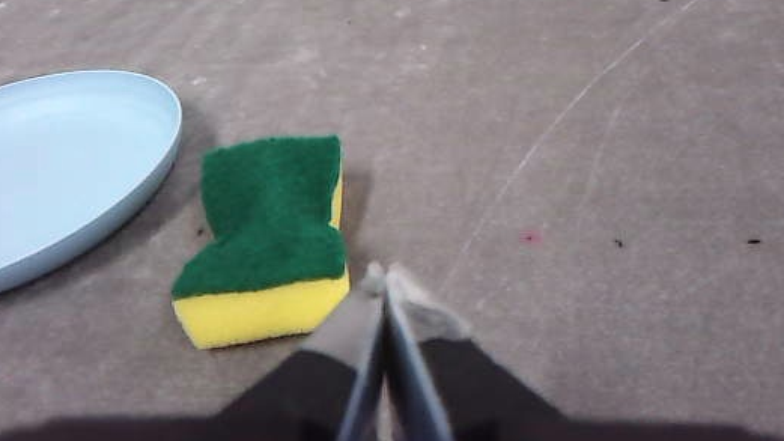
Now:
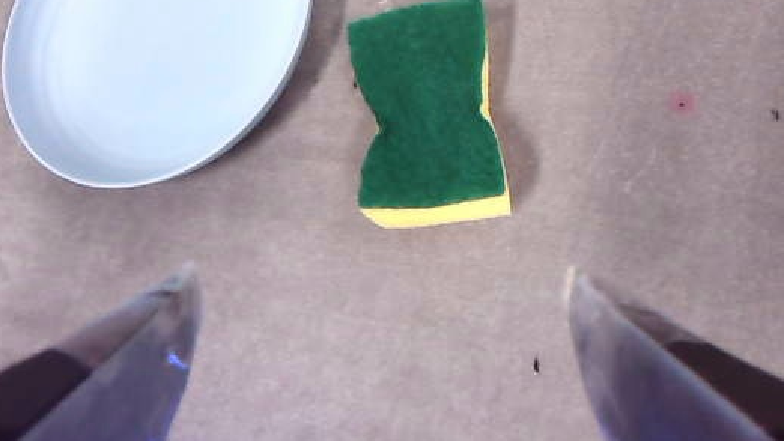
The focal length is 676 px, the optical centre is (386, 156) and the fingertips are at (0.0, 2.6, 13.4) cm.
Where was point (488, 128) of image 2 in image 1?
[333, 230]
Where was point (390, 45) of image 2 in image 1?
[244, 163]
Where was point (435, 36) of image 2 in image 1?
[291, 158]
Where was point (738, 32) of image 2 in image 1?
[574, 187]
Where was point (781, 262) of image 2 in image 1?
[650, 367]
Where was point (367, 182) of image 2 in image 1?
[190, 272]
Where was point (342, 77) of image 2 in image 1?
[188, 226]
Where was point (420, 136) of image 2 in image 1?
[259, 231]
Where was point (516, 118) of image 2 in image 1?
[368, 252]
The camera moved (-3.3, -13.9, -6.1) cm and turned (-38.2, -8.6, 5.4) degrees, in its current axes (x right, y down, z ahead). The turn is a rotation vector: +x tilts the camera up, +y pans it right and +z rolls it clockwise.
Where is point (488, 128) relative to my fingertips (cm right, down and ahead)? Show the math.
Same point in image 1: (333, 230)
Lens distortion: small
Without the rotation = (333, 230) rotated by (38.2, 8.6, -5.4) degrees = (422, -265)
Parallax in y = -265 − 128 = -393 px
Pixels from centre = -265 − 156 = -421 px
Depth = (focal length × move down − pixels from centre × move ahead) / parallax = (676 × (-13.9) − (-421) × (-6.1)) / (-393) = (-9396.4 − 2568.1) / (-393) = -11964.5 / (-393) = 30.4 cm
Right of the camera = (x − centre x) × depth / focal length = (488 − 386) × 30.4 / 676 = 4.6 cm
Down from the camera = (y − centre y) × depth / focal length = (128 − 156) × 30.4 / 676 = -1.3 cm
From the fingertips = (right, down, depth) − fingertips = (4.6, -1.3, 30.4) − (0.0, 2.6, 13.4) = (4.6, -3.9, 17.0) cm
If I closed now, would that point be between the fingertips? no
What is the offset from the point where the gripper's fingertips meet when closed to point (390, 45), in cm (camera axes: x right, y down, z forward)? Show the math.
Same point in image 1: (244, 163)
Lens distortion: small
Without the rotation = (244, 163) rotated by (38.2, 8.6, -5.4) degrees = (306, -345)
Parallax in y = -345 − 45 = -390 px
Pixels from centre = -345 − 156 = -501 px
Depth = (focal length × move down − pixels from centre × move ahead) / parallax = (676 × (-13.9) − (-501) × (-6.1)) / (-390) = (-9396.4 − 3056.1) / (-390) = -12452.5 / (-390) = 31.9 cm
Right of the camera = (x − centre x) × depth / focal length = (390 − 386) × 31.9 / 676 = 0.2 cm
Down from the camera = (y − centre y) × depth / focal length = (45 − 156) × 31.9 / 676 = -5.2 cm
From the fingertips = (right, down, depth) − fingertips = (0.2, -5.2, 31.9) − (0.0, 2.6, 13.4) = (0.2, -7.8, 18.5) cm
If I closed now, would that point be between the fingertips? no
